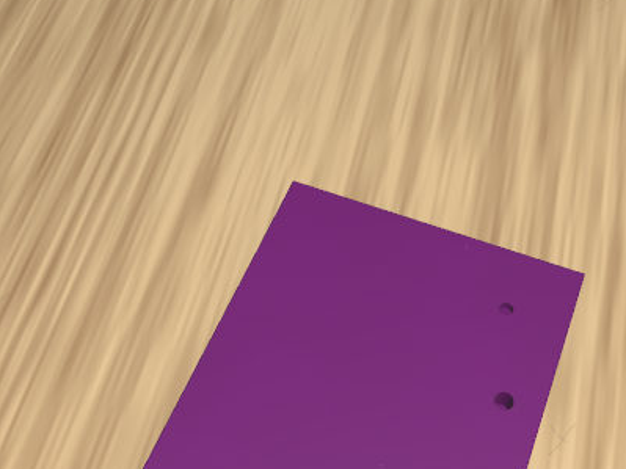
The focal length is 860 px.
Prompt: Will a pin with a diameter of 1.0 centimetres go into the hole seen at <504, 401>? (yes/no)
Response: no

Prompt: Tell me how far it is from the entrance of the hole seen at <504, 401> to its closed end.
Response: 0.9 centimetres

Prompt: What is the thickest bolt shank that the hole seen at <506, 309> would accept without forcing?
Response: 0.4 centimetres

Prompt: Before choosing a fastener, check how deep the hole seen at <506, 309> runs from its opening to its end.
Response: 0.3 centimetres

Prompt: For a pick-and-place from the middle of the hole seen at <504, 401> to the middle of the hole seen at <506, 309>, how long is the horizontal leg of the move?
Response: 3.1 centimetres

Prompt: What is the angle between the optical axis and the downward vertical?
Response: 33°

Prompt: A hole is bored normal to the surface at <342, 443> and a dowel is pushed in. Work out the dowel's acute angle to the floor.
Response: 90°

